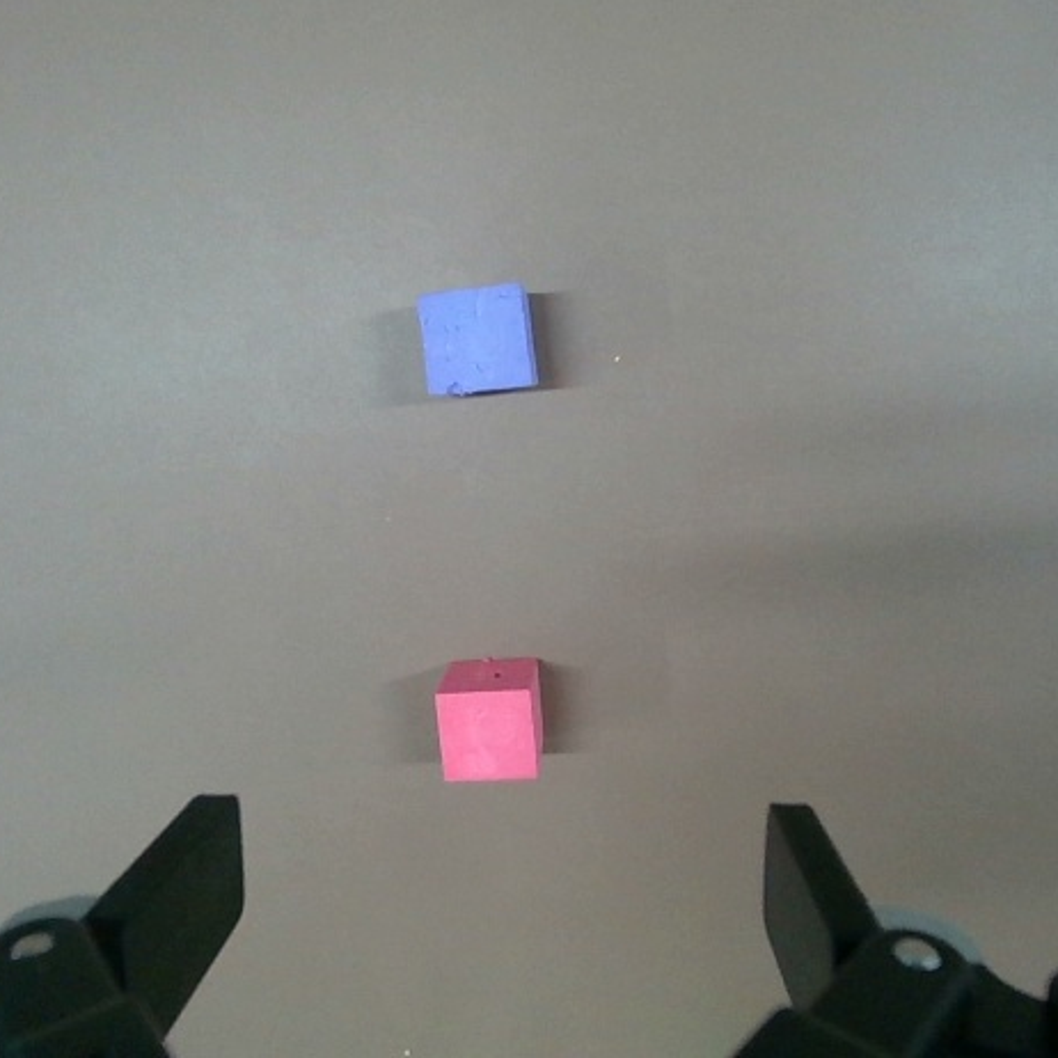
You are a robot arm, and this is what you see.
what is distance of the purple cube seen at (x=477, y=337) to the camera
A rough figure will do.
51 cm.
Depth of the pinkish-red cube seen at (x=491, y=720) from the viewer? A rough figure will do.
55 cm.
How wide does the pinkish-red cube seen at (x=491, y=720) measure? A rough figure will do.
7 cm.
